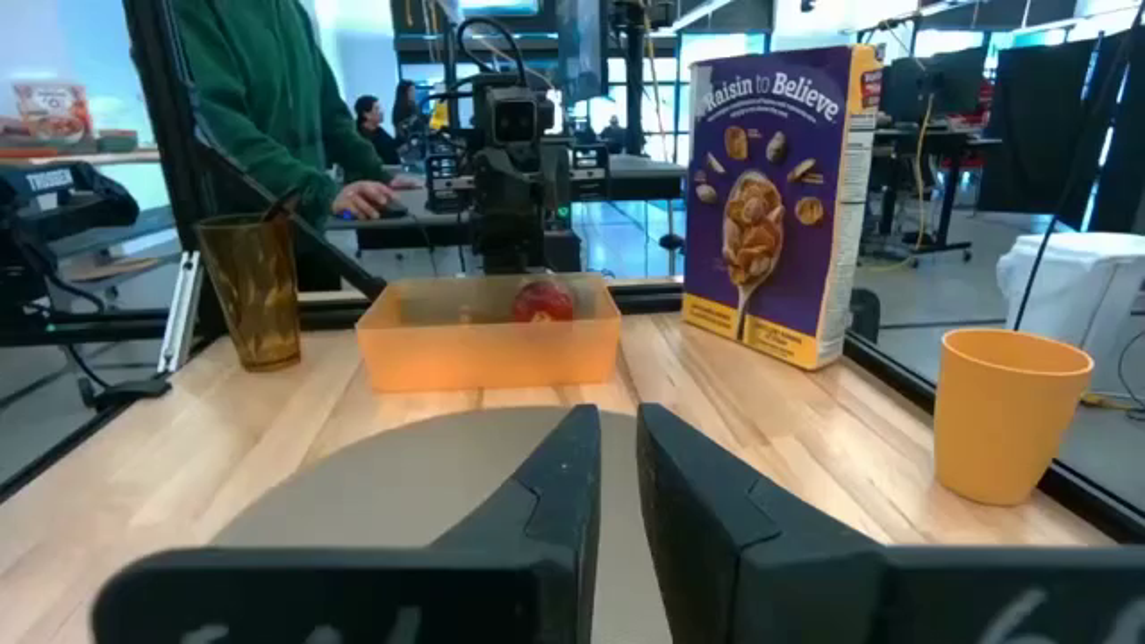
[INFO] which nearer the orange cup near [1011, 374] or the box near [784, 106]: The orange cup.
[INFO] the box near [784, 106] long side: 0.303 m.
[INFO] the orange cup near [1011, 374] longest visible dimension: 0.118 m.
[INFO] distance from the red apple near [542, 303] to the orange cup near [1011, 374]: 0.421 m.
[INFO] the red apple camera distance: 0.639 m.
